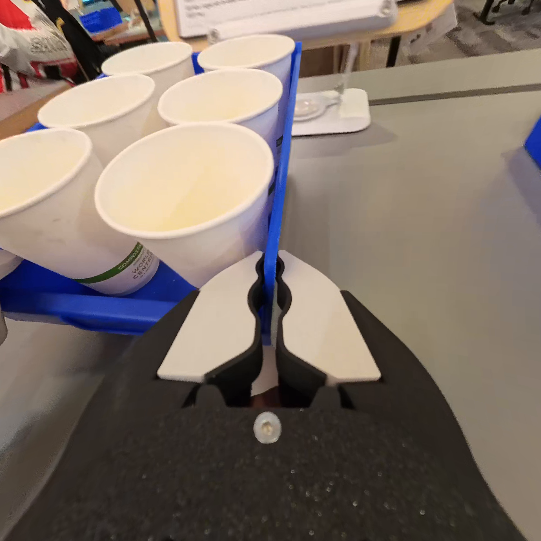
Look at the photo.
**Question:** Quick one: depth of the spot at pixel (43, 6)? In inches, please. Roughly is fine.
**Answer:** 35

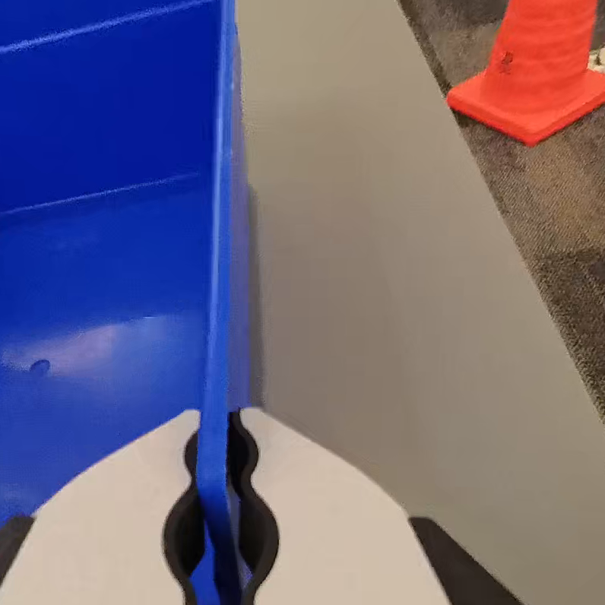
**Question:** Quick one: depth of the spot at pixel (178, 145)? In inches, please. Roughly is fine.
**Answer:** 13

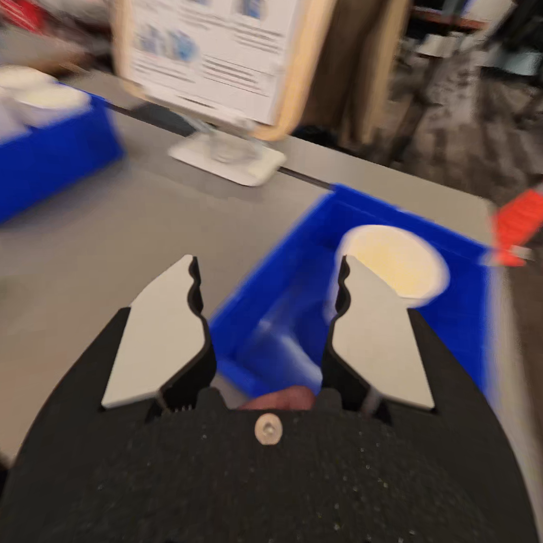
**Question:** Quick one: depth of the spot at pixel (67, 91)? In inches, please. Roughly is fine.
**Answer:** 16

